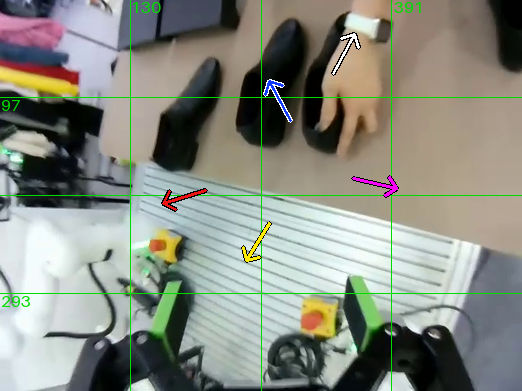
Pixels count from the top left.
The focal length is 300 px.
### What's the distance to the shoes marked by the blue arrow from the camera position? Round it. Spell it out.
Forty-seven centimetres

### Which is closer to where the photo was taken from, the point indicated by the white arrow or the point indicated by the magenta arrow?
The point indicated by the white arrow

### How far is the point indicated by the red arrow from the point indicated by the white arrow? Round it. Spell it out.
Seventy-six centimetres

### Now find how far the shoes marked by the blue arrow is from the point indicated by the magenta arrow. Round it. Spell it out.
Twenty-eight centimetres

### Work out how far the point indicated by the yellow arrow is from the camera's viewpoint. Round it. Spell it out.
Seventy-six centimetres

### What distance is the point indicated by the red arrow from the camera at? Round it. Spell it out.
Ninety-three centimetres

